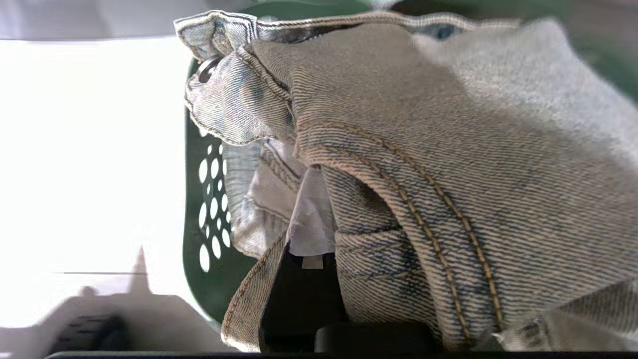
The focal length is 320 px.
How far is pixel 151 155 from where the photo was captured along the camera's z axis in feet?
1.771

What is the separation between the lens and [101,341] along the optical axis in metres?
0.504

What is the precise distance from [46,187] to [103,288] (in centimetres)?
19.2

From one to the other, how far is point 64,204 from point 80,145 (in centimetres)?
10.2

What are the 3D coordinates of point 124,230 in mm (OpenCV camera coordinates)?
(-327, 88, 547)

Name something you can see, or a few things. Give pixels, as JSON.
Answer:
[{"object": "metal button", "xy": [207, 70]}]

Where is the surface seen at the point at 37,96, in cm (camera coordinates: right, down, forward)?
(-45.1, -13.2, 52.1)

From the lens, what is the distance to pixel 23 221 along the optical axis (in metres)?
0.535

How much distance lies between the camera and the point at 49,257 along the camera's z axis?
0.543 meters

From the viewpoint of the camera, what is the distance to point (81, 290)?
551 millimetres

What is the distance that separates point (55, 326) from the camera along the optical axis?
1.814ft

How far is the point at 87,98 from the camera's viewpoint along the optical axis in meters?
0.526

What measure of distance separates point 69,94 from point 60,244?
249 mm

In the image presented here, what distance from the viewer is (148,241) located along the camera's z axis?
551 mm

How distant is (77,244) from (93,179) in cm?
11.4
